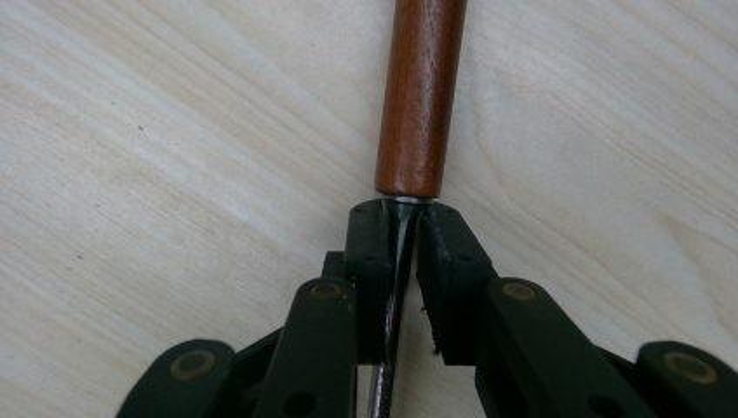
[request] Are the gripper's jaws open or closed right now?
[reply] Nearly closed, around a thin shaft.
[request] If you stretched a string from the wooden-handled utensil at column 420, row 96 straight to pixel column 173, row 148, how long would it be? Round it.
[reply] approximately 8 cm
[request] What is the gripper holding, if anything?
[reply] It's holding the metal shaft of a utensil or tool, just below its brown wooden handle.
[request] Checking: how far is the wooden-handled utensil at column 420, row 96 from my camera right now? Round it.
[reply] approximately 8 cm
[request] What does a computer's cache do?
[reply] It keeps frequently used data close at hand so the computer can get to it faster.
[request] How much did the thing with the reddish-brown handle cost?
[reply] I can't tell its price from the photo.
